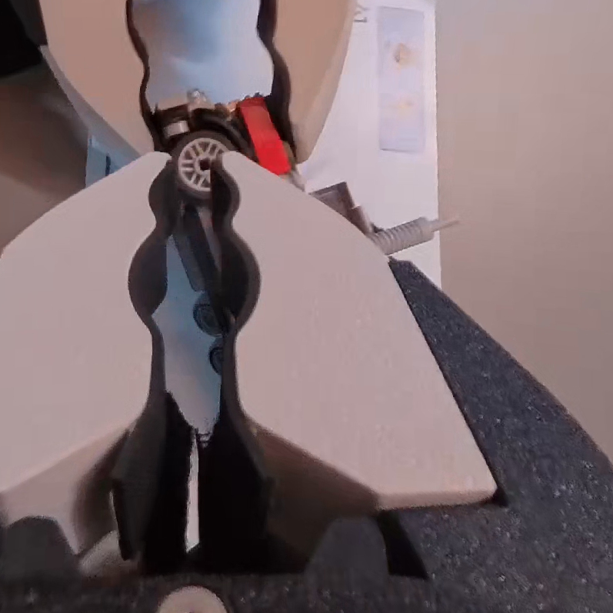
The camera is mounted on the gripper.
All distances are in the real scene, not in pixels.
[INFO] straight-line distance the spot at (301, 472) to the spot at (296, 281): 30 mm.
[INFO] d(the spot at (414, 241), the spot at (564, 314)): 102 mm.
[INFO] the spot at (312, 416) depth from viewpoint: 76 mm.
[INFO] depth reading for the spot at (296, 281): 93 mm.
